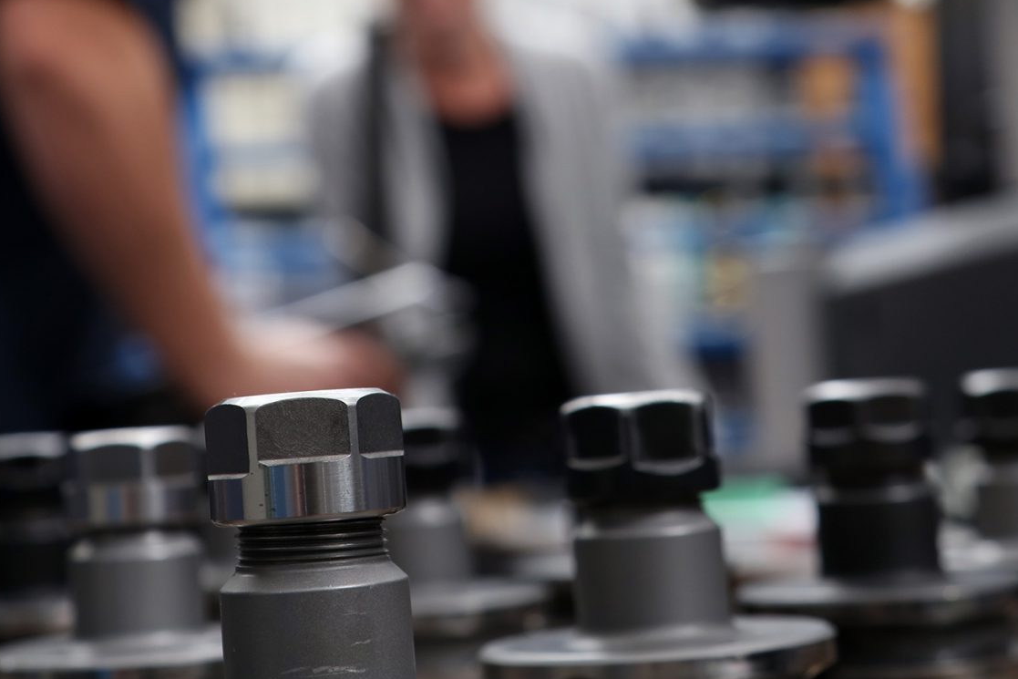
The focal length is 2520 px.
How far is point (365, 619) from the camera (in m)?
0.35
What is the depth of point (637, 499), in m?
0.43
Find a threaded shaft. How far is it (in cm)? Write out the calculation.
Pixel: (312, 541)
Endpoints: (234, 550), (386, 535)
Size in pixels = √((386 - 234)² + (550 - 535)²) = 153 px
True size ≈ 2.2 cm
Depth = focal length · true size / size in pixels = 2520 · 2.2 / 153 = 36.2 cm
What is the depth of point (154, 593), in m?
0.48
